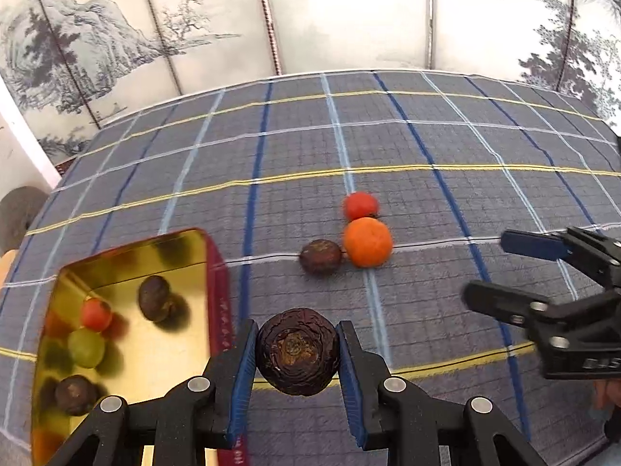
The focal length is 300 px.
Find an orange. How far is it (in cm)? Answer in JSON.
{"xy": [366, 239], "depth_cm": 23.2}
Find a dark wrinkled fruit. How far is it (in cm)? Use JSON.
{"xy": [297, 345], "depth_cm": 10.6}
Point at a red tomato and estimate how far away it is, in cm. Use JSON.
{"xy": [97, 312], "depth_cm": 22.9}
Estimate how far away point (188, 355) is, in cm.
22.2
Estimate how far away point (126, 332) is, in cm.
24.1
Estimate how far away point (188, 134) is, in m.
0.449
